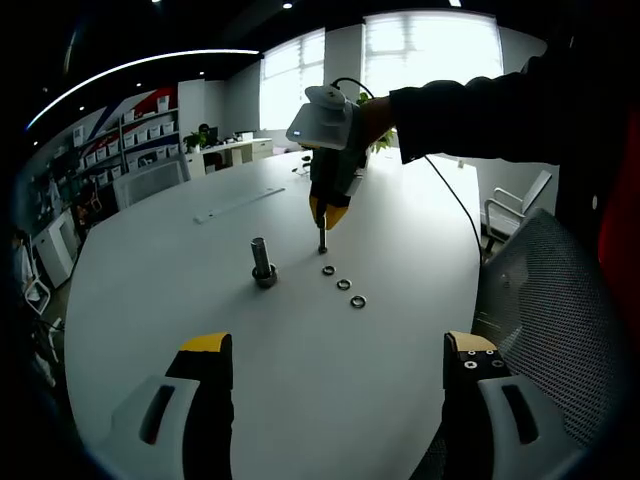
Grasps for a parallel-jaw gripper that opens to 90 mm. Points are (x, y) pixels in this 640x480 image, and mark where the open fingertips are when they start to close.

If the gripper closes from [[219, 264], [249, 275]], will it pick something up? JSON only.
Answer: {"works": false, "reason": "misses"}

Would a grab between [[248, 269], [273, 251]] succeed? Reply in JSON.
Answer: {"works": true}

